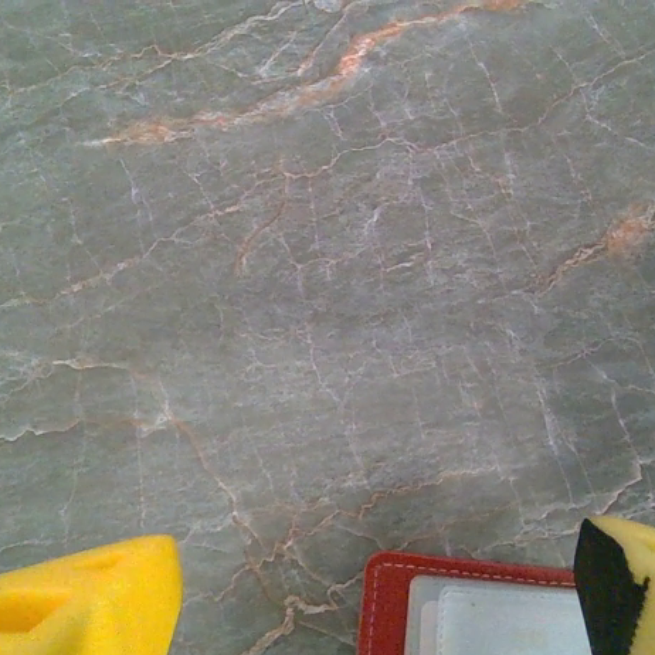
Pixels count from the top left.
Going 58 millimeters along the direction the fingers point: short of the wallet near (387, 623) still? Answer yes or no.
No
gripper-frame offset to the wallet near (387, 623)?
Right 3 millimeters / down 59 millimeters / forward 31 millimeters
